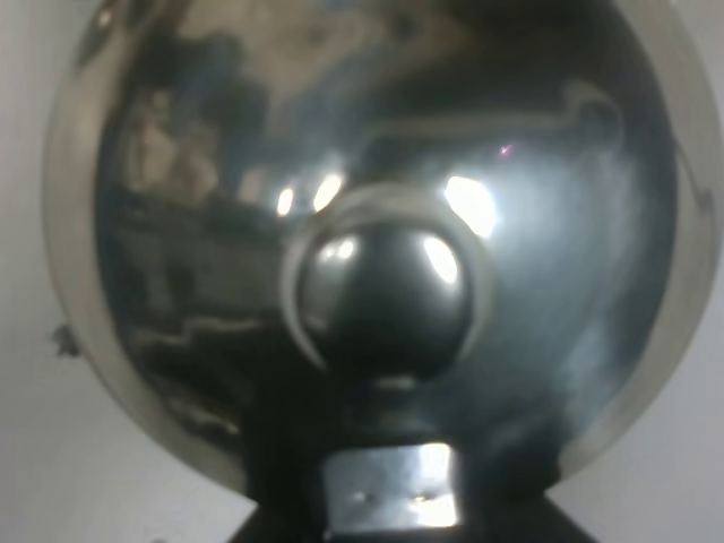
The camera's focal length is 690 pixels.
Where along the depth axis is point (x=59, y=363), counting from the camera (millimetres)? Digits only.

163

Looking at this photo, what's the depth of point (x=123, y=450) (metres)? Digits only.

0.187

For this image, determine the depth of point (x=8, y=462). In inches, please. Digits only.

6.4

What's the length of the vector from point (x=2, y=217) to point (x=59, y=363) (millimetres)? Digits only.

36

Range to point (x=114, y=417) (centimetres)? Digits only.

18.0

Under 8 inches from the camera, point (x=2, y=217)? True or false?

true

